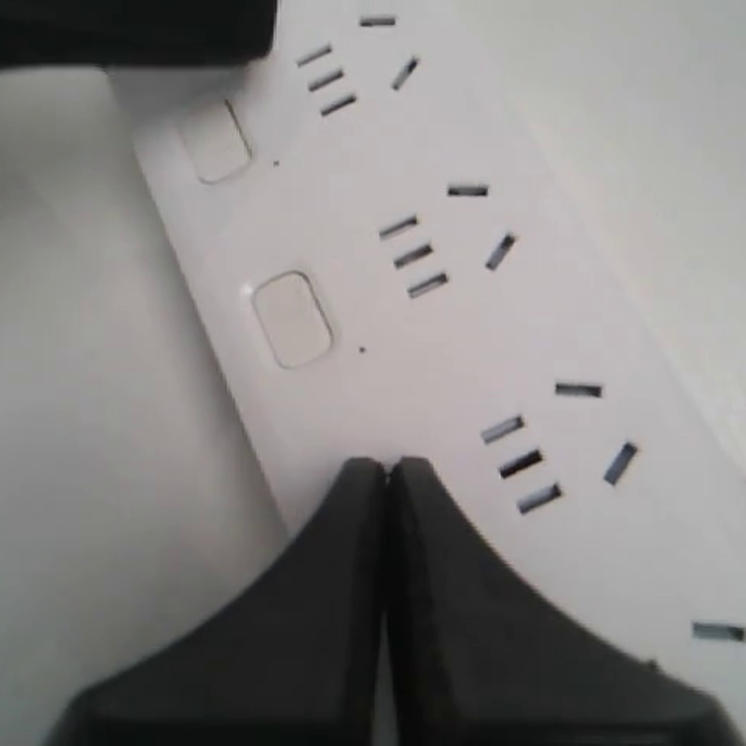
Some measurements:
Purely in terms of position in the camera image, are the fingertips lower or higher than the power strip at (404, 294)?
In the camera image, the fingertips appear lower than the power strip at (404, 294).
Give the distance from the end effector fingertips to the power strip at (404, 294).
48 millimeters in a straight line.
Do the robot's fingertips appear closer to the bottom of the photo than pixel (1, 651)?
No.
